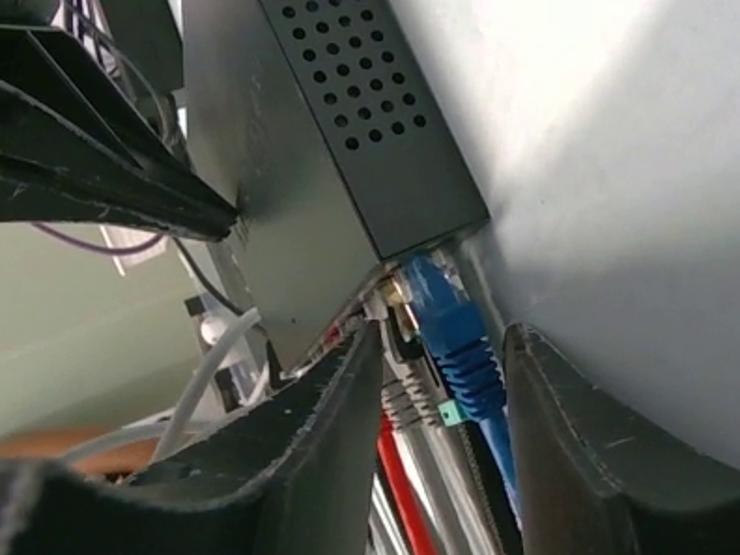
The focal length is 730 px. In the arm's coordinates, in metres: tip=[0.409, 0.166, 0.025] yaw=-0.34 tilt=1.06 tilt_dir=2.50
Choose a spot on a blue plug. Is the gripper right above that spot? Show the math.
Blue plug: pixel (453, 324)
Spot straight below the gripper: (455, 332)
Gap right in the image: about -0.003 m
Gap up in the image: about -0.001 m
Image right, in the arm's axes = (cos(yaw), sin(yaw)) = (cos(-0.34), sin(-0.34)) = (0.943, -0.333)
Image up, in the arm's axes = (-sin(yaw), cos(yaw)) = (0.333, 0.943)
Move = gap right * image right + gap up * image up = -0.003 * (0.943, -0.333) + (-0.001) * (0.333, 0.943) = (-0.003, 0.000) m
Target = tip + move = (0.409, 0.166) + (-0.003, 0.000) = (0.406, 0.166) m
Distance to move = sqrt((-0.003)^2 + 0.000^2) = 0.003 m
Lined up (within 0.02 m)? 0.003 < 0.02, so yes
